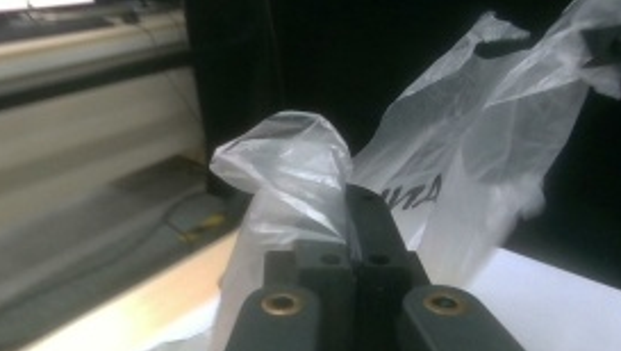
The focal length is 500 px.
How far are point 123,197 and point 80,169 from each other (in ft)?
1.413

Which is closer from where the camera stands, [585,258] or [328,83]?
[585,258]

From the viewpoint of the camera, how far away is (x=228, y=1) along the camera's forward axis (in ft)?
4.796

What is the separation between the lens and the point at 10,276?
1.537 meters

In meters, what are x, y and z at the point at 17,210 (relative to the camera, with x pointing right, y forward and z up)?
(-0.889, 1.445, -0.107)

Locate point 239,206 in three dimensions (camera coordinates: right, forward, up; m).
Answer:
(-0.276, 1.906, -0.120)

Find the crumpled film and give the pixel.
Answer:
(287, 178)

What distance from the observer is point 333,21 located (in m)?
1.473

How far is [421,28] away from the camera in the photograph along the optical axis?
130.6 cm

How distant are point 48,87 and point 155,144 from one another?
2.508 ft

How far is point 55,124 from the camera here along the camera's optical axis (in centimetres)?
147.2

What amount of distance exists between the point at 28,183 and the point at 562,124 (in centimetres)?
152.9

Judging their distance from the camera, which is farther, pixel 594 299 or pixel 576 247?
pixel 576 247

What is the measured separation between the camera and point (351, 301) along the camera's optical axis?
0.268 feet

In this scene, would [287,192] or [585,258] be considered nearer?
[287,192]

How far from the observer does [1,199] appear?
139.6cm

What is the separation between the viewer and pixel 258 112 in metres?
1.682

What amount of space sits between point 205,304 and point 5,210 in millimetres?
1189
